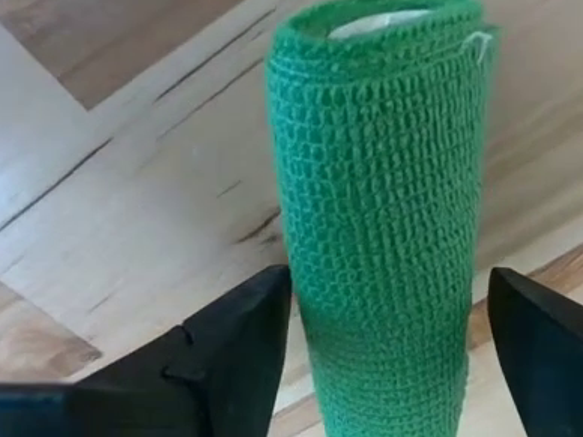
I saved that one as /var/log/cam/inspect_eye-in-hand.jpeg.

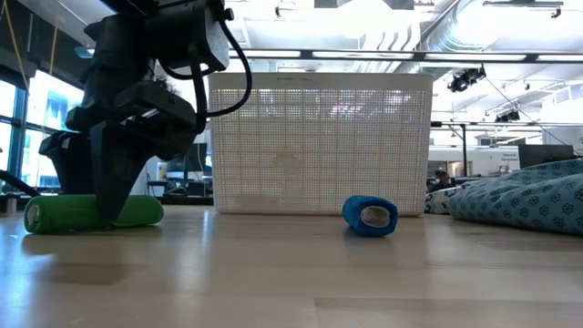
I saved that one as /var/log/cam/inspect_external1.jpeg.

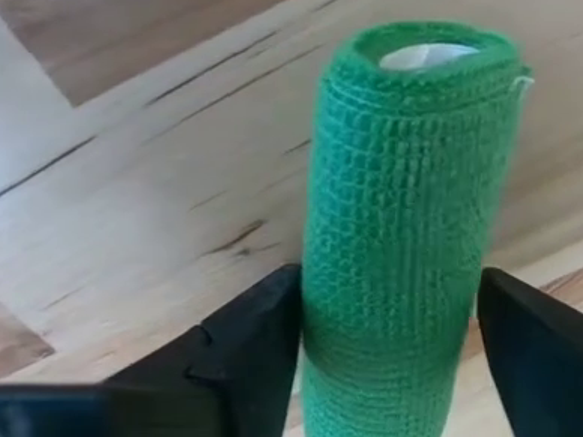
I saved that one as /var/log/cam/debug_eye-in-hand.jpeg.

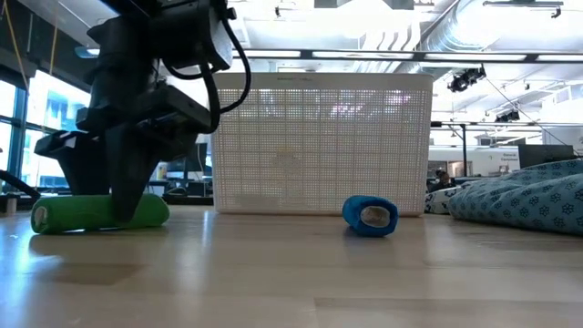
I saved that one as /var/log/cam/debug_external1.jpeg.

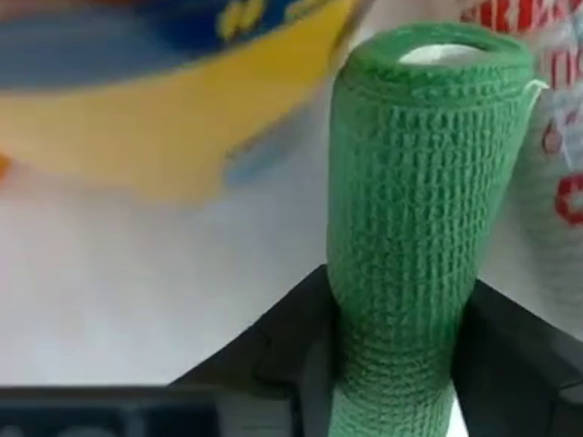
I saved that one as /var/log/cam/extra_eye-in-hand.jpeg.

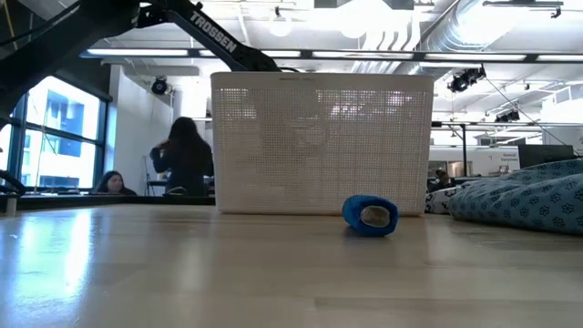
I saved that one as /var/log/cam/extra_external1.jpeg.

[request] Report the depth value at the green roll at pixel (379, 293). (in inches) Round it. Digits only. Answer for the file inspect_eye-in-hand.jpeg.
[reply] 3
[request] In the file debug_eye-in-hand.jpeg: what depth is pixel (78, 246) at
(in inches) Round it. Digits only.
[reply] 4
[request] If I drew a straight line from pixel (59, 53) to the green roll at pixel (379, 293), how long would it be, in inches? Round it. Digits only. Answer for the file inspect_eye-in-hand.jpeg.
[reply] 3
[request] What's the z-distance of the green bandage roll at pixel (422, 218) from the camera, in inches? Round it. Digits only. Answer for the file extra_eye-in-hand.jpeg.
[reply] 3
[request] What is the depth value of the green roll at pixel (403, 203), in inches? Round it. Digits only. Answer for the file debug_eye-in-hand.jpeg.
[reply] 3
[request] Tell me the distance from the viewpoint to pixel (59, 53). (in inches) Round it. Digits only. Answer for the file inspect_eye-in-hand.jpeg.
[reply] 3
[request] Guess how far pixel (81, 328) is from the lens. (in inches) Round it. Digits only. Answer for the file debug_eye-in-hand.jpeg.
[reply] 5
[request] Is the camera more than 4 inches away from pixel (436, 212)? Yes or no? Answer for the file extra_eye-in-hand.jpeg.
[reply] No
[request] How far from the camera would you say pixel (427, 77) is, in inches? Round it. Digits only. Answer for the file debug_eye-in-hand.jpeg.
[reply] 3
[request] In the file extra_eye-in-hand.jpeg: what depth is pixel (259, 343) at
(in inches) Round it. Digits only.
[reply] 3
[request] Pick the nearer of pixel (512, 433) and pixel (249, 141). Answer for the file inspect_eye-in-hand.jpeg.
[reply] pixel (249, 141)
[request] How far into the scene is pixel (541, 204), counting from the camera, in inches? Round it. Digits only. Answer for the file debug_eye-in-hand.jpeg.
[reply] 4
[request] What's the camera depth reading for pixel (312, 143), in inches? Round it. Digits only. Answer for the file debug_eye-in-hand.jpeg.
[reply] 4
